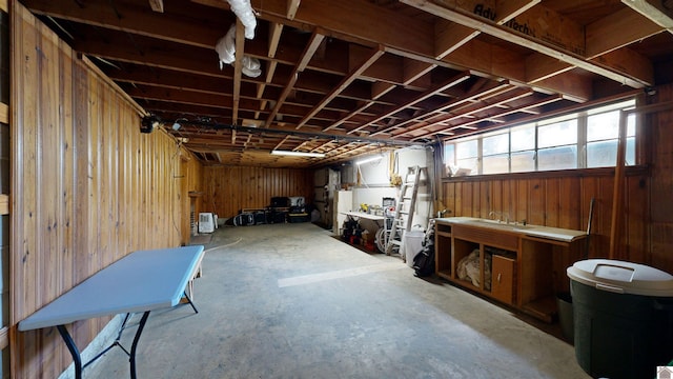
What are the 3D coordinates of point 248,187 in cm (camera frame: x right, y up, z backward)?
(-368, 7, -1015)

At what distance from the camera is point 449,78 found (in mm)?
2160

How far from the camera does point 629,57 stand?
2014mm

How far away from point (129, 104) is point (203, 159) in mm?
6096

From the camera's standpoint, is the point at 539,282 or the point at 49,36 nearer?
the point at 49,36

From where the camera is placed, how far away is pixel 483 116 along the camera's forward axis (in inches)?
126

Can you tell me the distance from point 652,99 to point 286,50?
3.34 m

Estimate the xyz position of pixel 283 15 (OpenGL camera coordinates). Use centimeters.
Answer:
(-28, 92, -128)

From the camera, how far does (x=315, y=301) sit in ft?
9.74

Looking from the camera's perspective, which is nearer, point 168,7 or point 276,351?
point 168,7

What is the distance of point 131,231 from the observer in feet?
8.43

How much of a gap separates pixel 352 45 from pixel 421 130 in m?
2.43

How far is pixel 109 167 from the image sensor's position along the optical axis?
2143 millimetres

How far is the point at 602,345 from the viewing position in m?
1.78

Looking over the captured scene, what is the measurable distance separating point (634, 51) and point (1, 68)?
429 cm

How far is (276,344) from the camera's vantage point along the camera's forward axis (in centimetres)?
215

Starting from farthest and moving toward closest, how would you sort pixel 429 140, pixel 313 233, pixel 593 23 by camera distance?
pixel 313 233 > pixel 429 140 > pixel 593 23

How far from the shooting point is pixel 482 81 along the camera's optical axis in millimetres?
2309

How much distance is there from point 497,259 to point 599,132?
1.81 meters

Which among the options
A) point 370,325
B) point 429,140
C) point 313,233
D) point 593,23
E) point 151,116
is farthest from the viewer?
point 313,233

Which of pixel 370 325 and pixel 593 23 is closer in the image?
pixel 593 23

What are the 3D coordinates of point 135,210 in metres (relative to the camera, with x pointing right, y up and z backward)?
(-2.20, -0.22, -2.64)

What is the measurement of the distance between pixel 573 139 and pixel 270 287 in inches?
169
